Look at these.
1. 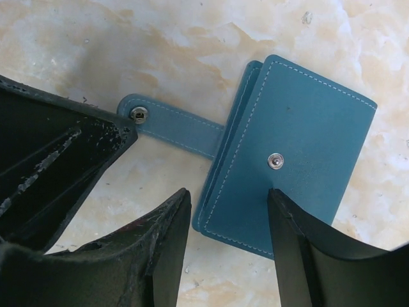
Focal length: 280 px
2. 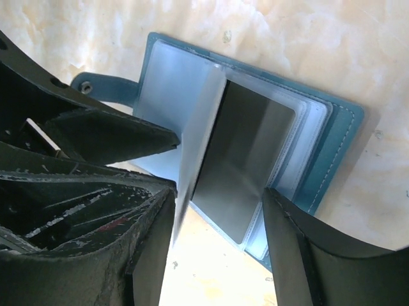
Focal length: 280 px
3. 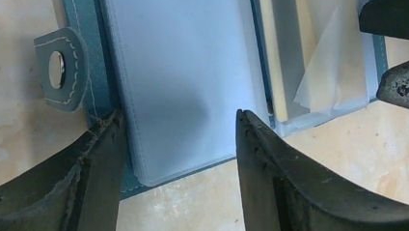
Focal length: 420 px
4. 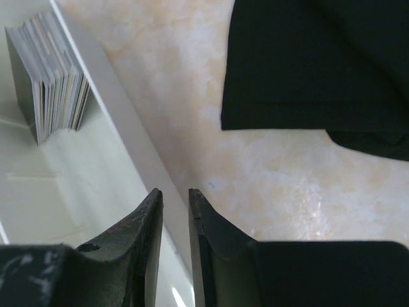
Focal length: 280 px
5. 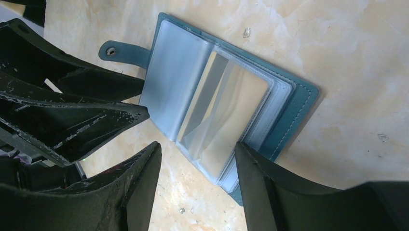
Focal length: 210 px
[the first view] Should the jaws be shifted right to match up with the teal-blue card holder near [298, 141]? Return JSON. {"estimate": true}
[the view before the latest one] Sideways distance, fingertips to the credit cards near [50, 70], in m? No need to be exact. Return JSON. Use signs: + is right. {"right_m": -0.09}
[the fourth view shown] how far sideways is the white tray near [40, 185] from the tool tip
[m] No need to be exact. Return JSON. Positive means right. {"right_m": -0.12}
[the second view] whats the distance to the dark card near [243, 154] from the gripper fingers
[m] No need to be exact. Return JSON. {"estimate_m": 0.03}
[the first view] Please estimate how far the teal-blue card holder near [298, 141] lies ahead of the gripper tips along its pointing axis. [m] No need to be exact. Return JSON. {"estimate_m": 0.02}
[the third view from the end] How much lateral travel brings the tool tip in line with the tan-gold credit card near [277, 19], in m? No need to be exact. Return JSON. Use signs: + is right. {"right_m": 0.04}
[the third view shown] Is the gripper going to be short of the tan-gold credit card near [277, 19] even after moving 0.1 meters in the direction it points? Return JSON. {"estimate": false}
